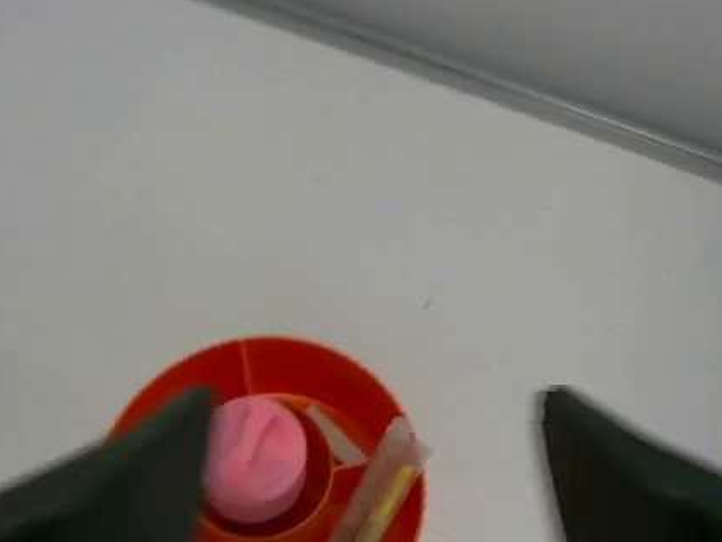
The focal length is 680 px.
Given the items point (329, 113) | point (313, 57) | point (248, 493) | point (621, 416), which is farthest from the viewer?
point (313, 57)

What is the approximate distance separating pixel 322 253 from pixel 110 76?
0.25m

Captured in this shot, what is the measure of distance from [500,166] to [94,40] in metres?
0.36

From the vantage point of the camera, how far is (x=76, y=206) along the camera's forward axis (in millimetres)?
492

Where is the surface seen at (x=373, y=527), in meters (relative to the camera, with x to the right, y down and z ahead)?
(0.006, 0.118, 0.304)

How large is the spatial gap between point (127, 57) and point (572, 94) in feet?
1.30

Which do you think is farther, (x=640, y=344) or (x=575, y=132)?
(x=575, y=132)

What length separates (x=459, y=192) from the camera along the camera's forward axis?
1.733ft

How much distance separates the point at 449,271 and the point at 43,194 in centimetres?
29.8

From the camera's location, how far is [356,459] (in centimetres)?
35.1

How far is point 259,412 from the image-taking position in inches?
9.92

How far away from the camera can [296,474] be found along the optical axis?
25.2cm

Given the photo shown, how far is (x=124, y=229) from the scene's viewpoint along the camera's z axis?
0.48 m

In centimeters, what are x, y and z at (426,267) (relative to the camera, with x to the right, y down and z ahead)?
(4.8, -0.2, 48.6)

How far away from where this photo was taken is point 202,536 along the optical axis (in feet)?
0.94

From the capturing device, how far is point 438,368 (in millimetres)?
442

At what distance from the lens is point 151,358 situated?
0.43m

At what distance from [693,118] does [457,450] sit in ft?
1.28

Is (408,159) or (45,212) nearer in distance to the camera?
(45,212)

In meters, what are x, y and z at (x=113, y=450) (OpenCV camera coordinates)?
(-0.038, 0.028, 0.104)

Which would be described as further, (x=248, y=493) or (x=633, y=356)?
(x=633, y=356)

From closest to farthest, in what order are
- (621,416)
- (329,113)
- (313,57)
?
(621,416) < (329,113) < (313,57)

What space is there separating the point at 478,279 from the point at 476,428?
0.11 meters
